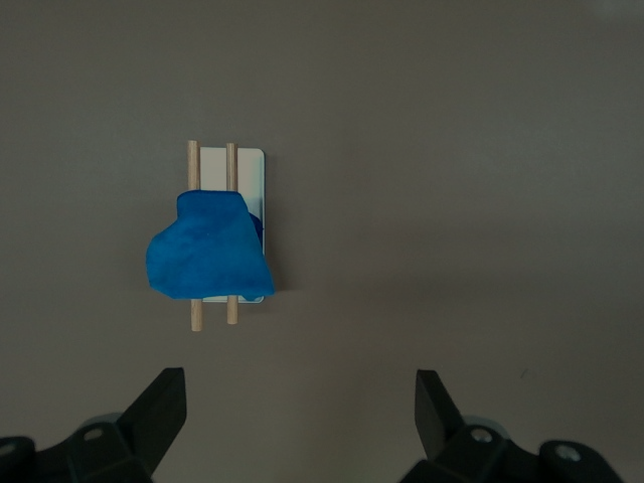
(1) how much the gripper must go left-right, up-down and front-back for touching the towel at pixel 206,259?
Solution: 13.5 centimeters to the left; 1.7 centimeters up; 31.6 centimeters forward
